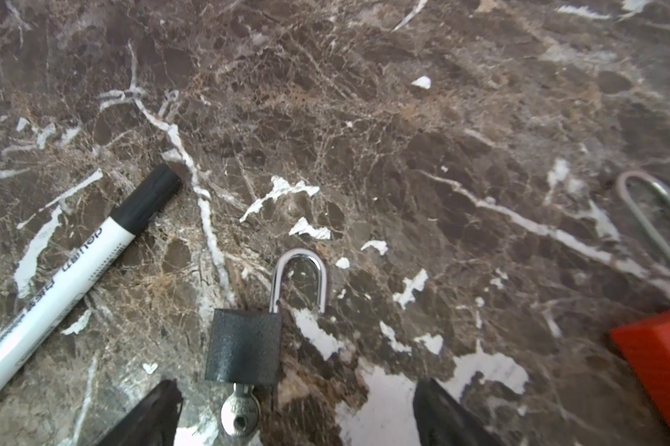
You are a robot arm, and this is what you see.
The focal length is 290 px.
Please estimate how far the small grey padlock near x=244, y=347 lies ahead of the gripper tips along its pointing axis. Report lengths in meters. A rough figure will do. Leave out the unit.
0.03
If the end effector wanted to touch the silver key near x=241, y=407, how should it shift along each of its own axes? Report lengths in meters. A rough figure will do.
left by 0.02, down by 0.03 and forward by 0.02
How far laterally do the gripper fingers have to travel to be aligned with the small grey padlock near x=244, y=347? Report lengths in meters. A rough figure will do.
left by 0.02
